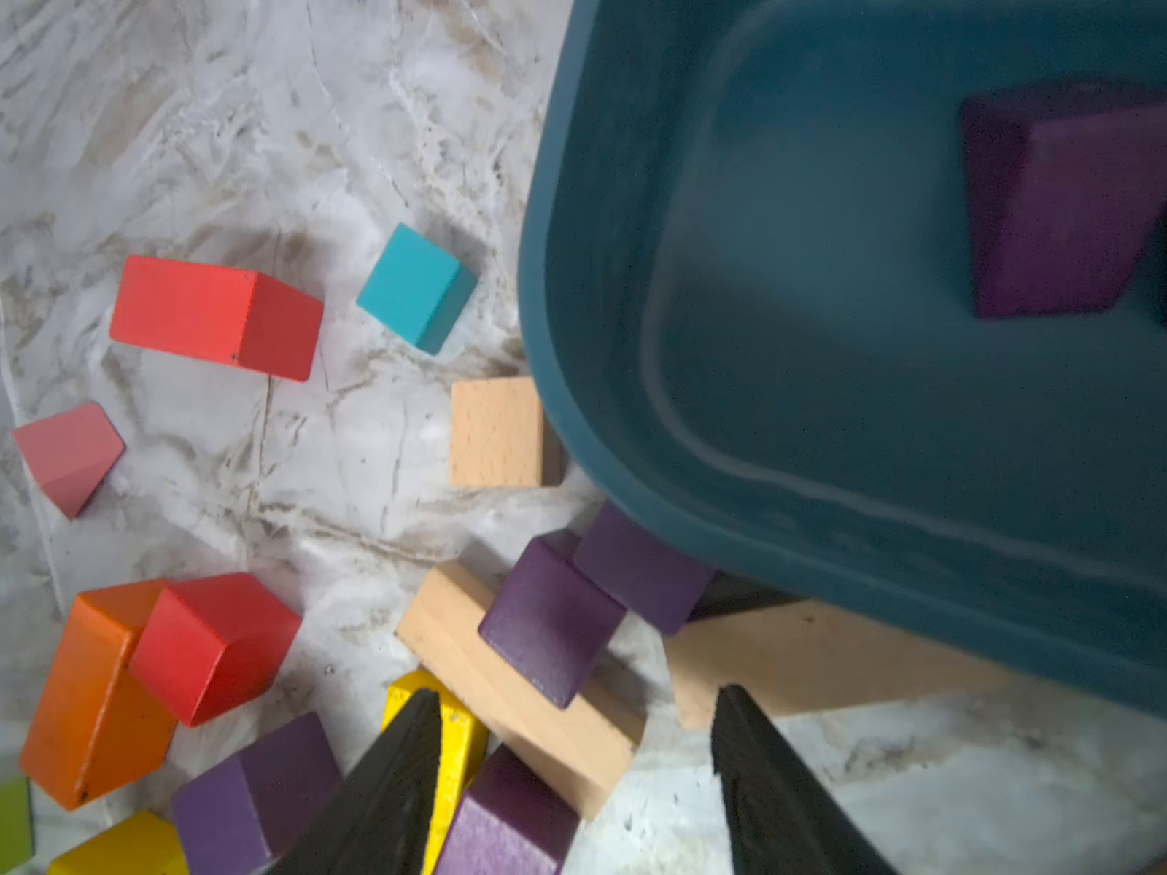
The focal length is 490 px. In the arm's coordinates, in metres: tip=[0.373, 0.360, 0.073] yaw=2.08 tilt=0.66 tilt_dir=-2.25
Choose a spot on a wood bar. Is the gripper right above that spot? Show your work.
Wood bar: pixel (518, 704)
Spot straight below the gripper: (631, 645)
Offset right in the image: about -0.029 m
Offset up in the image: about -0.013 m
Image right, in the arm's axes = (cos(yaw), sin(yaw)) = (cos(2.08), sin(2.08)) = (-0.487, 0.873)
Image up, in the arm's axes = (-sin(yaw), cos(yaw)) = (-0.873, -0.487)
Move = offset right * image right + offset up * image up = -0.029 * (-0.487, 0.873) + (-0.013) * (-0.873, -0.487) = (0.025, -0.019) m
New position = tip + move = (0.373, 0.360) + (0.025, -0.019) = (0.398, 0.341) m
Length of the move = sqrt(0.025^2 + (-0.019)^2) = 0.031 m
Lined up (within 0.02 m)? 0.031 >= 0.02, so no
